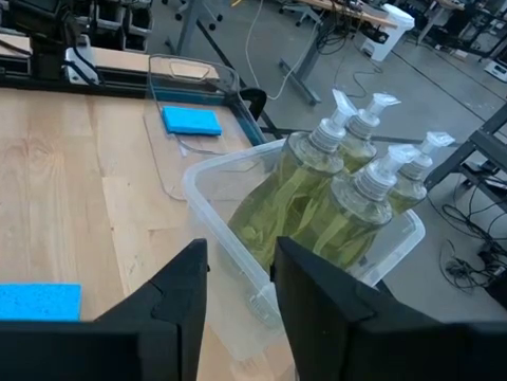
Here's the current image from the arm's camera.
- How should the TCP move, along its own three axes, to reach the blue sponge @ (47, 302) (centimetres)? A rough figure will do.
- 17cm left; 17cm down; 18cm forward.
